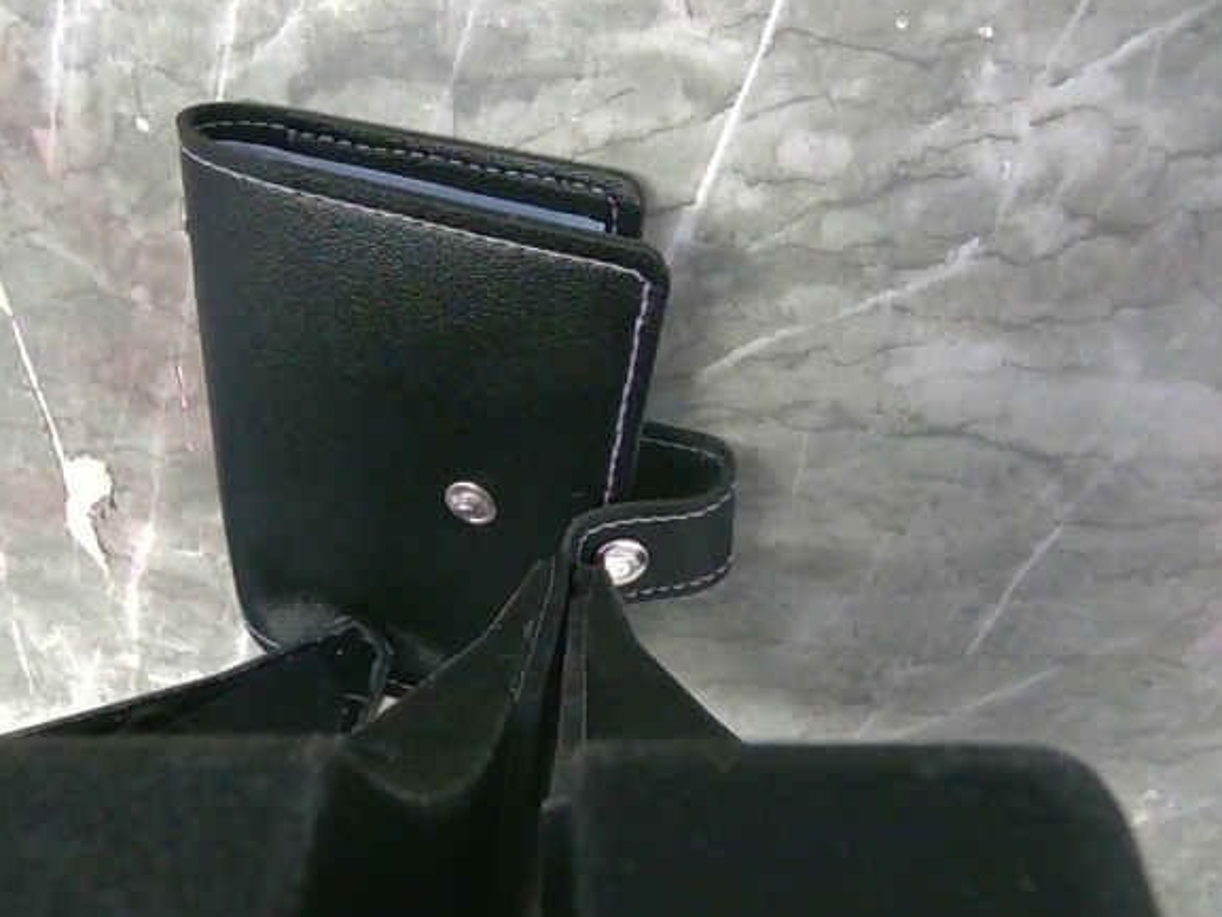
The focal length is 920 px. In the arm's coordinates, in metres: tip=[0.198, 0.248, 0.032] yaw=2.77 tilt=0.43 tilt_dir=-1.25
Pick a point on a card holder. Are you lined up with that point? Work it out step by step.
Card holder: pixel (435, 282)
Where the gripper would land: (610, 502)
Offset right in the picture ≈ -0.020 m
Offset up in the picture ≈ 0.048 m
Picture right, in the arm's axes = (cos(yaw), sin(yaw)) = (cos(2.77), sin(2.77)) = (-0.932, 0.363)
Picture up, in the arm's axes = (-sin(yaw), cos(yaw)) = (-0.363, -0.932)
Move = offset right * picture right + offset up * picture up = -0.020 * (-0.932, 0.363) + 0.048 * (-0.363, -0.932) = (0.001, -0.052) m
New position = tip + move = (0.198, 0.248) + (0.001, -0.052) = (0.199, 0.196) m
Distance to move = sqrt(0.001^2 + (-0.052)^2) = 0.052 m
Lined up (within 0.02 m)? 0.052 >= 0.02, so no
